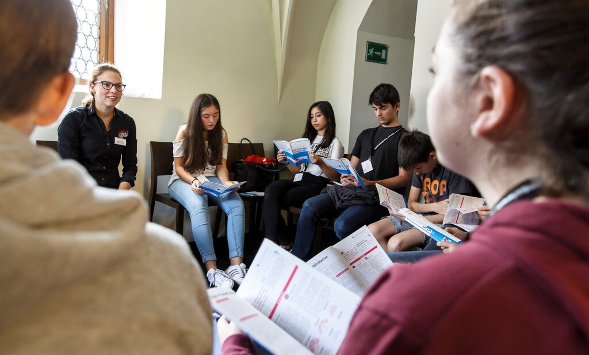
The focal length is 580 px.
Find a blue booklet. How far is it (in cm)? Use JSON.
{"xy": [428, 227], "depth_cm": 216.0}
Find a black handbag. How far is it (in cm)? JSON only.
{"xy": [255, 170], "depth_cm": 387.7}
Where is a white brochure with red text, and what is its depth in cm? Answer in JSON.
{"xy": [353, 261], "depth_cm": 169.8}
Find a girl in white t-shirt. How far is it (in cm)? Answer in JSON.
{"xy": [199, 170], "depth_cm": 351.3}
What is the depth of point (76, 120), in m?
2.998
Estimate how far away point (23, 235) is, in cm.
87.4
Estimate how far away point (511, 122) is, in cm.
95.0
